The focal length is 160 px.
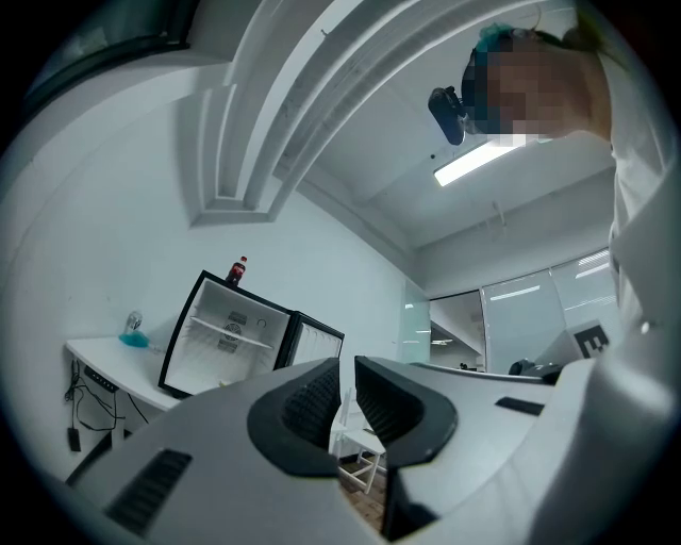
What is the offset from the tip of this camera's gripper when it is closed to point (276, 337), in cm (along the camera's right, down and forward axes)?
(-30.2, 22.4, 53.7)

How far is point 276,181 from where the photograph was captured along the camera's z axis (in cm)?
143.8

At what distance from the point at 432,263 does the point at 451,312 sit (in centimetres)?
113.9

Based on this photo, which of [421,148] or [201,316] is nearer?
[201,316]

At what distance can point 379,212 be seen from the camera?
239.3 centimetres

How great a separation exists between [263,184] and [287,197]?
7.84 inches

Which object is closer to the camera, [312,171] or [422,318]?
[312,171]

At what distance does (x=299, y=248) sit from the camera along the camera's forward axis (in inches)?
54.61

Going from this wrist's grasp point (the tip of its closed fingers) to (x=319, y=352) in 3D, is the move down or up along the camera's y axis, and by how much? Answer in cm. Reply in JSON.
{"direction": "down", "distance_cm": 33.5}

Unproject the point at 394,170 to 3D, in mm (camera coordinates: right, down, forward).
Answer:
(600, -1227, 1642)

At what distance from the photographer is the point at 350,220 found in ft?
6.534

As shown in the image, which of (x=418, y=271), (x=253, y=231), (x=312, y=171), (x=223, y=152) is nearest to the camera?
(x=223, y=152)

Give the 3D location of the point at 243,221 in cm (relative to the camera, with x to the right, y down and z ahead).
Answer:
(-80.2, -42.6, 112.9)

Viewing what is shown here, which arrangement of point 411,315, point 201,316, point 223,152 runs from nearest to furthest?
point 201,316 → point 223,152 → point 411,315

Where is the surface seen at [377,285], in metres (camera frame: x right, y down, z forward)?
(0.406, 0.130, 1.880)

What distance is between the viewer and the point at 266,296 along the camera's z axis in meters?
1.085

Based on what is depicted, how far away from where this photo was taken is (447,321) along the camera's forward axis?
2823mm

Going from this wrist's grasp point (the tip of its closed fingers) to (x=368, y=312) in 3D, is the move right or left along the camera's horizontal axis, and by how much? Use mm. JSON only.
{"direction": "right", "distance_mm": 264}

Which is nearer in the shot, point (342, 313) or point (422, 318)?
point (342, 313)

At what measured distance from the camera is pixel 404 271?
96.44 inches

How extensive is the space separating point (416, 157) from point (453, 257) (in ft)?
5.701

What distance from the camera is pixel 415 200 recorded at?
6.747 ft

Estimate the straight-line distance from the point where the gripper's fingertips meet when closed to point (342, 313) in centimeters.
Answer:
137.9

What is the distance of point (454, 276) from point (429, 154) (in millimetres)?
1824

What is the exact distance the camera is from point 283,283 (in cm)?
119.9

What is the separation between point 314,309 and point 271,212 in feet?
2.886

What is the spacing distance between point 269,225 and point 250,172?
0.482m
